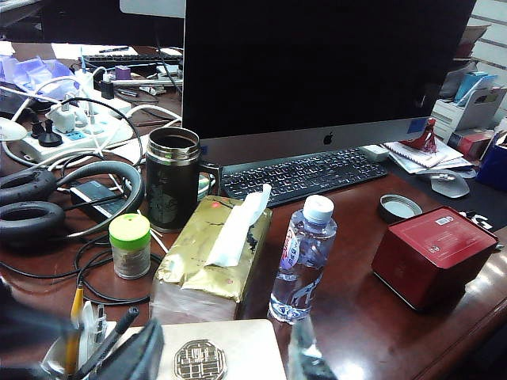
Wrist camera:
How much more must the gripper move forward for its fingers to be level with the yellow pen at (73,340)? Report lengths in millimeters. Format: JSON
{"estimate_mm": 131}
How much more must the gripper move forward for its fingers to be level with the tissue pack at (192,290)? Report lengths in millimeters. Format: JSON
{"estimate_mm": 217}
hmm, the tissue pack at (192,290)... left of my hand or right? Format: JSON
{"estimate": "left"}
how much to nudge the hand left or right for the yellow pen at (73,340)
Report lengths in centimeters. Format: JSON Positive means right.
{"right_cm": -15.3}
